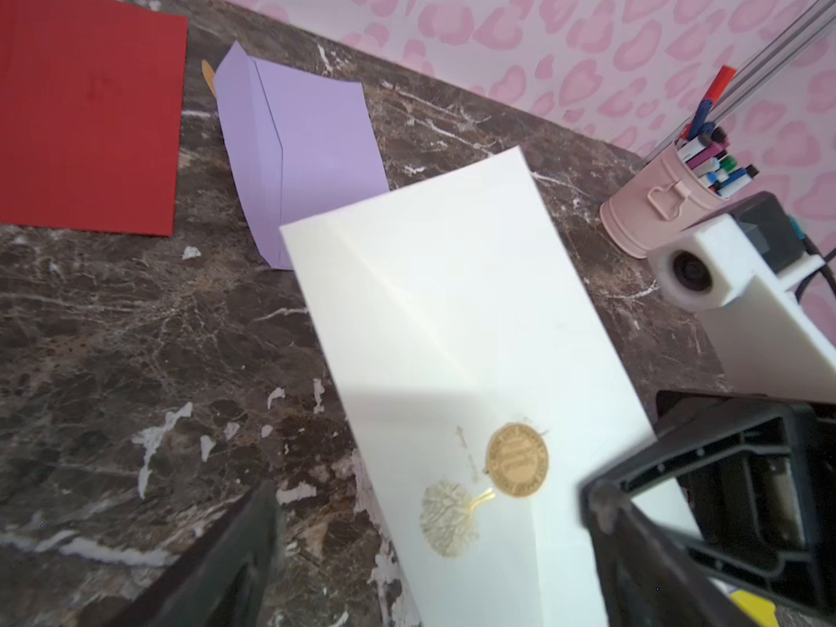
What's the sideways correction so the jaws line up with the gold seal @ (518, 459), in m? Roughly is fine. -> right: 0.03 meters
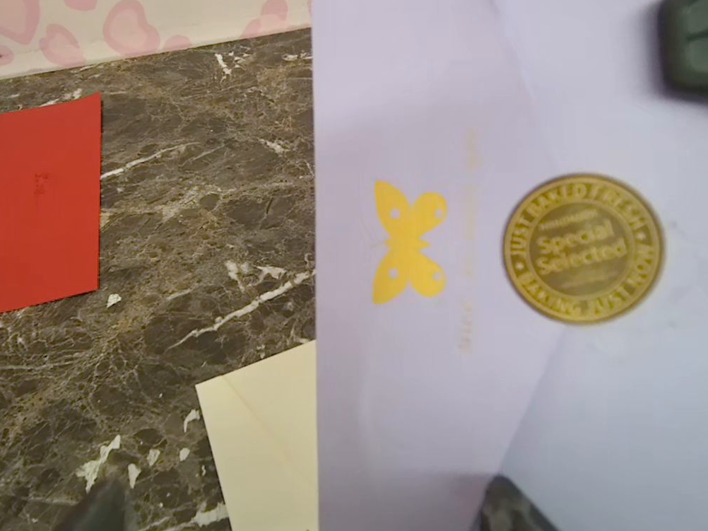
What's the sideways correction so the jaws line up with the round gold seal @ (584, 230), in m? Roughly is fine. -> right: 0.05 meters
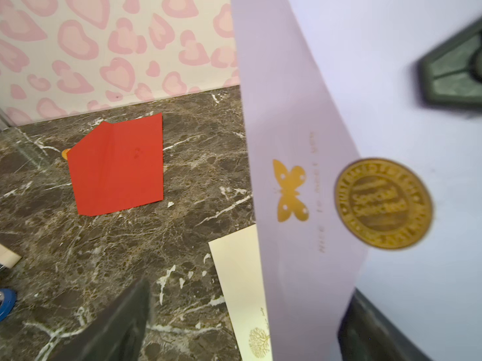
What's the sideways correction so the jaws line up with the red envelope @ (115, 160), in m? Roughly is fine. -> left: 0.22 meters
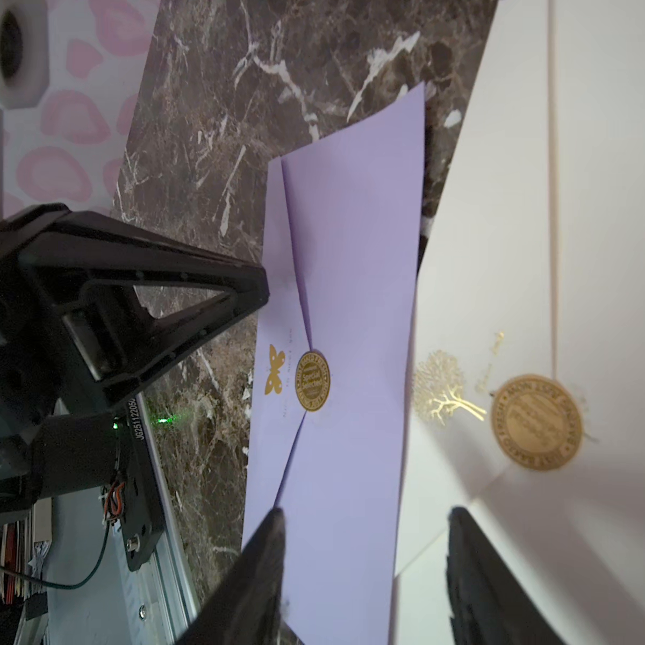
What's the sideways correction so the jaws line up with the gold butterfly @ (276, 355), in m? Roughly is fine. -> left: 0.05 meters
